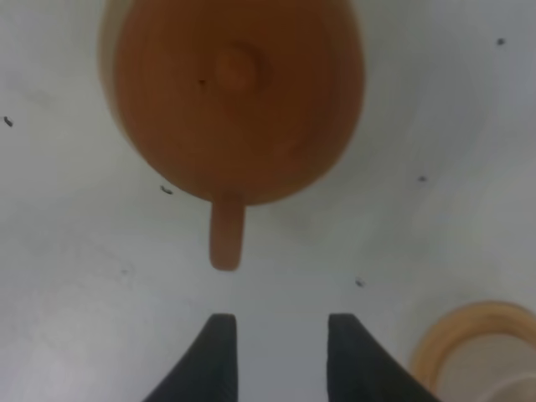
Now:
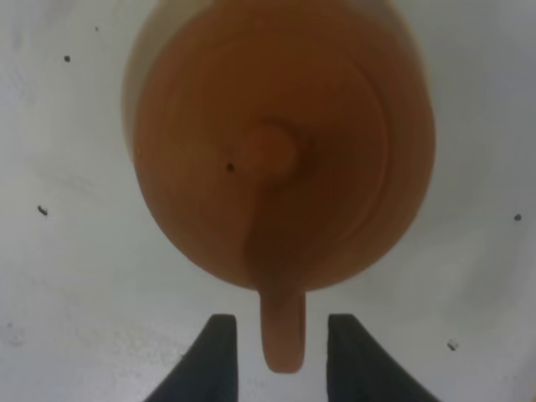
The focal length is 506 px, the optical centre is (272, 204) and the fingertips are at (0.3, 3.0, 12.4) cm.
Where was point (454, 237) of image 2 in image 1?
[370, 186]
